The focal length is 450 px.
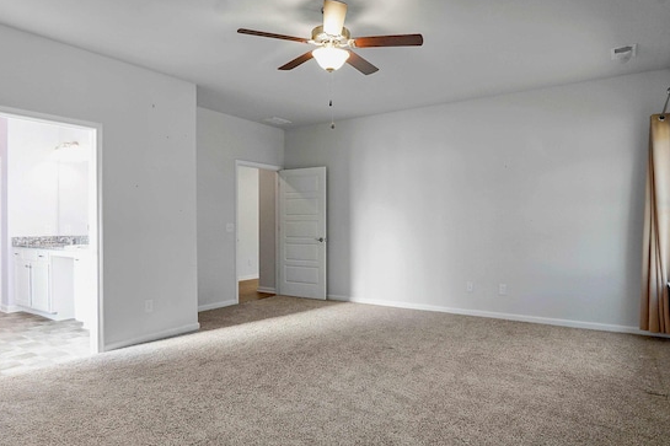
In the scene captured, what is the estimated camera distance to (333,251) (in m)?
7.07

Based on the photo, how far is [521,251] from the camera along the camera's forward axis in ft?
17.6

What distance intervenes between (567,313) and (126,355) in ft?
15.3

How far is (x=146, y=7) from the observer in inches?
132

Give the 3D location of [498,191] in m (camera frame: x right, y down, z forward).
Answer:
(2.05, -0.40, 5.54)

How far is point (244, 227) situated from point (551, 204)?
646 centimetres

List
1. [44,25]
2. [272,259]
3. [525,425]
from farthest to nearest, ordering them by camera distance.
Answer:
[272,259] → [44,25] → [525,425]

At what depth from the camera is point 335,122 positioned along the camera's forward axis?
700 cm

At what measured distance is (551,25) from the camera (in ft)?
11.6

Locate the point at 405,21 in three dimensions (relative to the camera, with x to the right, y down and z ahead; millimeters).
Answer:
(547, -1567, 3470)

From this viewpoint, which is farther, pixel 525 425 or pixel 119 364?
pixel 119 364

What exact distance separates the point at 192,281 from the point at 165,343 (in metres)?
0.78

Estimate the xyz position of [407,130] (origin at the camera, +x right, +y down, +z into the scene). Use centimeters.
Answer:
(102, -130, 627)

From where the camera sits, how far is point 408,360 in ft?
12.8

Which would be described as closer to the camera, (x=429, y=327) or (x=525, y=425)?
(x=525, y=425)

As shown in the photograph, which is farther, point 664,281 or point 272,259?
point 272,259

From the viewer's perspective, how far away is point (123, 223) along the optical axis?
4.43m

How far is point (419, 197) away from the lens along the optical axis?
6173 mm

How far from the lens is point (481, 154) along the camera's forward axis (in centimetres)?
566

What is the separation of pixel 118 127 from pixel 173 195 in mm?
868

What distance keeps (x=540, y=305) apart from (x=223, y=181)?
180 inches

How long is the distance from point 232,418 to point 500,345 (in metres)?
2.70

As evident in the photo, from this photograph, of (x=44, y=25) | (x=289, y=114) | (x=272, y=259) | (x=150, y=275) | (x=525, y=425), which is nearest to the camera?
(x=525, y=425)
